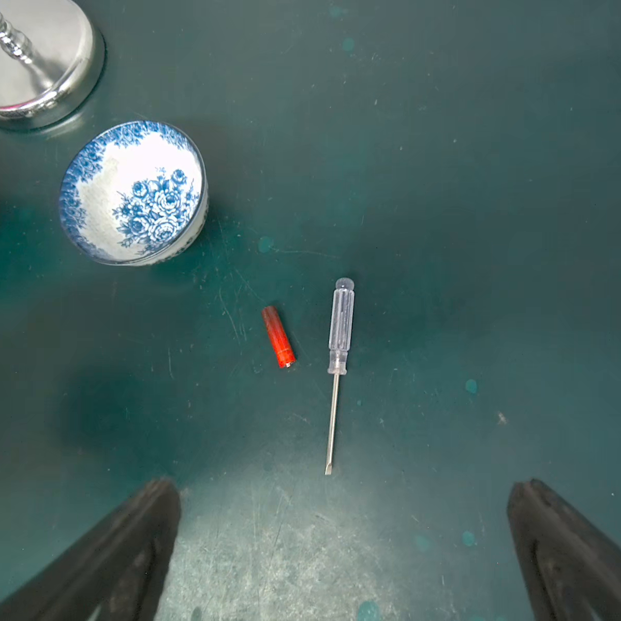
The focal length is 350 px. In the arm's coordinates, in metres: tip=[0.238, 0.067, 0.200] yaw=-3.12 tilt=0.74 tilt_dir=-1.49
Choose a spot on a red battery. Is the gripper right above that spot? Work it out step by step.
Red battery: at (271, 320)
Where the gripper would land: (347, 442)
Error right in the image ≈ -0.065 m
Error up in the image ≈ 0.092 m
Image right, in the arm's axes = (cos(yaw), sin(yaw)) = (cos(-3.12), sin(-3.12)) = (-1.000, -0.022)
Image up, in the arm's axes = (-sin(yaw), cos(yaw)) = (0.022, -1.000)
Move = error right × image right + error up × image up = -0.065 × (-1.000, -0.022) + 0.092 × (0.022, -1.000) = (0.067, -0.091) m
Target = tip + move = (0.238, 0.067) + (0.067, -0.091) = (0.305, -0.024) m
Length of the move = √(0.067² + (-0.091)²) = 0.113 m
Lined up (within 0.02 m)? 0.113 ≥ 0.02, so no
